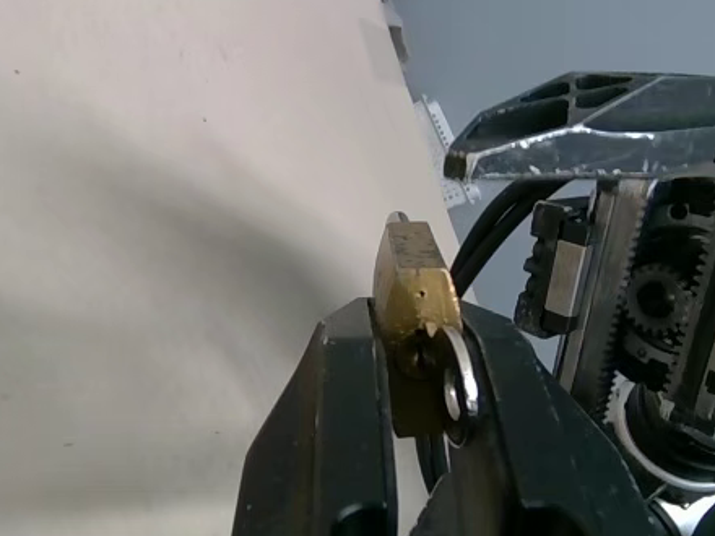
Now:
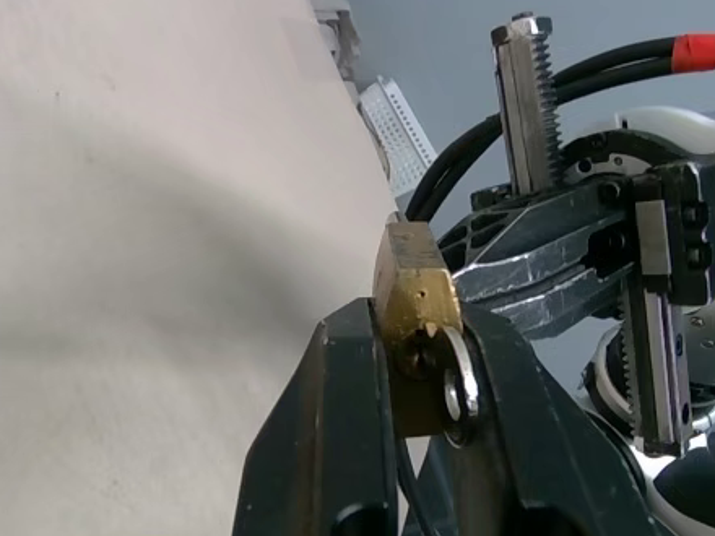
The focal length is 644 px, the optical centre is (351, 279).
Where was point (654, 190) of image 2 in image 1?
moved
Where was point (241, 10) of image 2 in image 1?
[327, 6]
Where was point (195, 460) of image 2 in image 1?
hidden
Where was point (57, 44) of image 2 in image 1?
[184, 8]
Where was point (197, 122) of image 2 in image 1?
[290, 104]
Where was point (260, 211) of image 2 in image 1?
[337, 200]
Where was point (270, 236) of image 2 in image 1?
[344, 225]
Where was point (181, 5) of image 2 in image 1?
out of view
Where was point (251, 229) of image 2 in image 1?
[329, 216]
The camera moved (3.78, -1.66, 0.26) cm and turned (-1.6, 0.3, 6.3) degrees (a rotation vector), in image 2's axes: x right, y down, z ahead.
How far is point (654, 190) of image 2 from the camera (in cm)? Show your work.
Match in image 1: it moved, so can't triangulate
Depth ≈ 15.6 cm
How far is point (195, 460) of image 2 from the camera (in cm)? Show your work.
Match in image 1: hidden, so can't triangulate
Depth ≈ 25.3 cm
